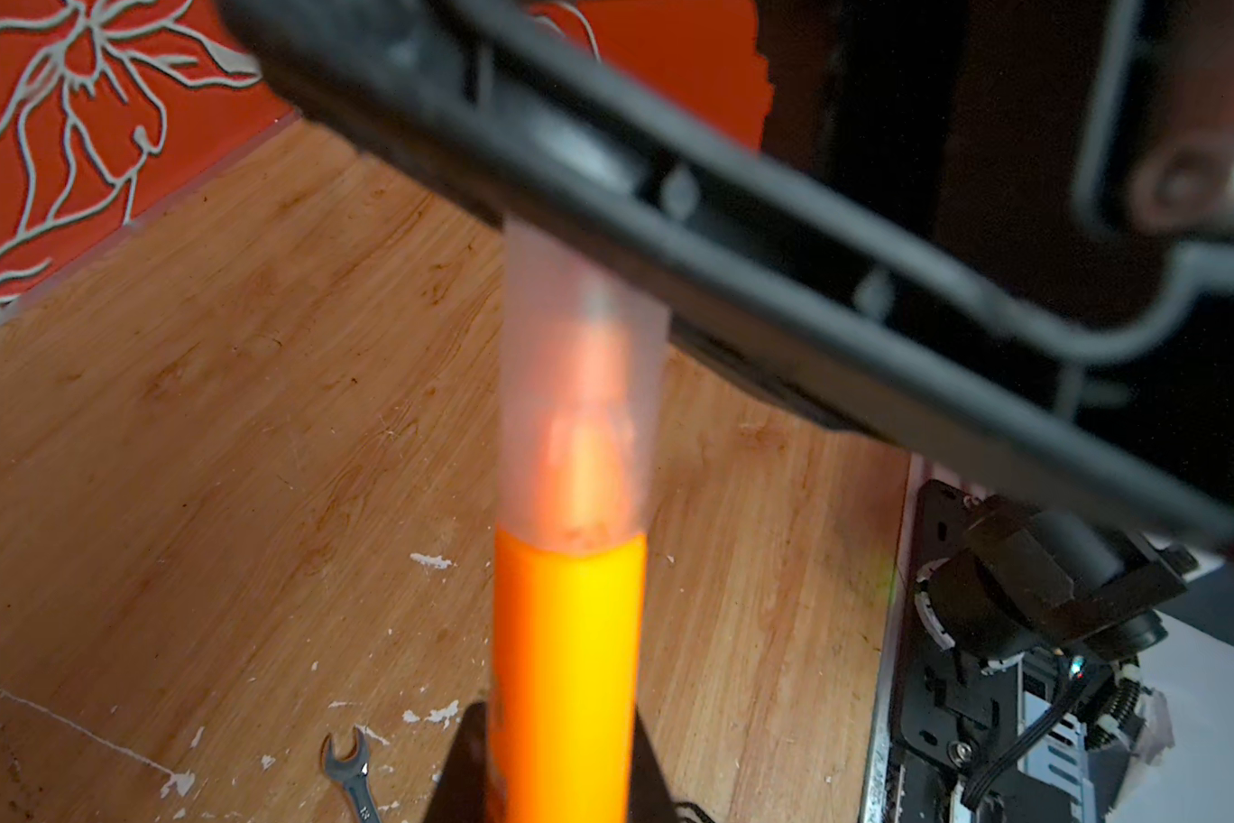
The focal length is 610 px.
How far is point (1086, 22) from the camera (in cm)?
4.7
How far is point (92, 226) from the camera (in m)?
0.58
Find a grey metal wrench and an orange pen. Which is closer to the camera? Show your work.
Grey metal wrench: pixel (349, 773), depth ~ 34.0 cm
Orange pen: pixel (584, 329), depth ~ 5.3 cm
Comparison: 5.3 < 34.0
Answer: orange pen
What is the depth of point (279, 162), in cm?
65.3
